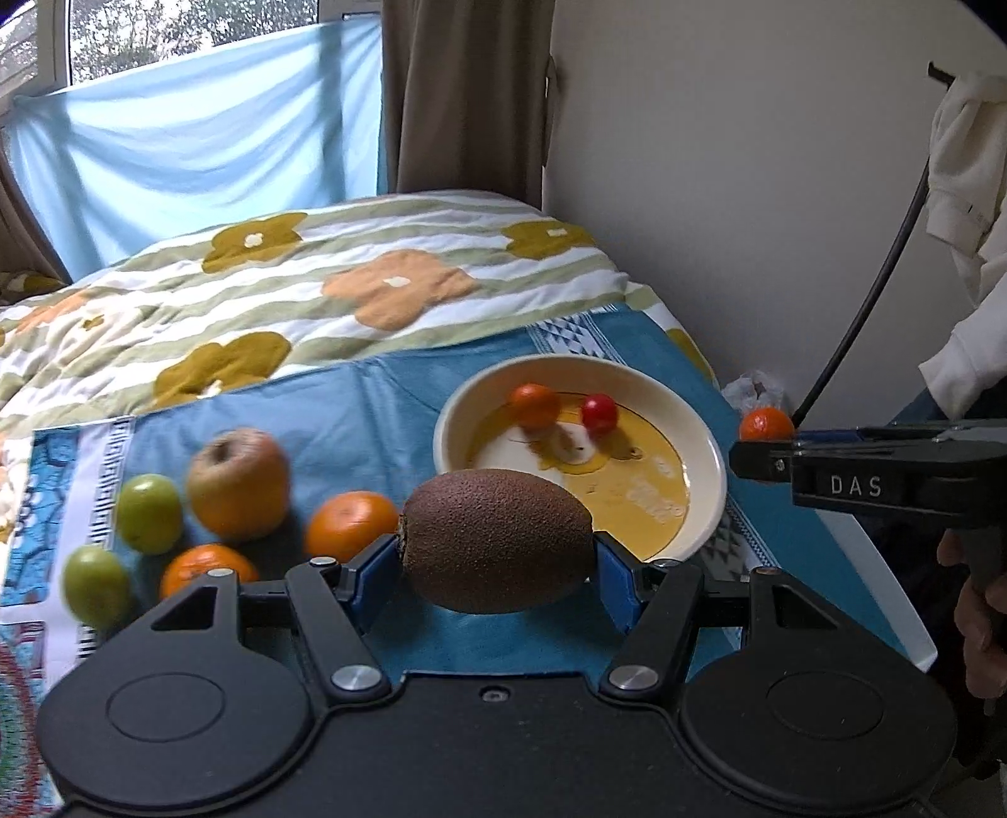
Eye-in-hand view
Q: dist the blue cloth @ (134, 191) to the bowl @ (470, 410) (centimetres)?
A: 156.2 cm
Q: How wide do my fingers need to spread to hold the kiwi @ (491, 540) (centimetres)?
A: 5.7 cm
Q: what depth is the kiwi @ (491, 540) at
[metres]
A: 0.129 m
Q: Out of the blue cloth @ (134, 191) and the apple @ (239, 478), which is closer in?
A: the apple
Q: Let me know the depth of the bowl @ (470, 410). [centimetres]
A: 34.7 cm
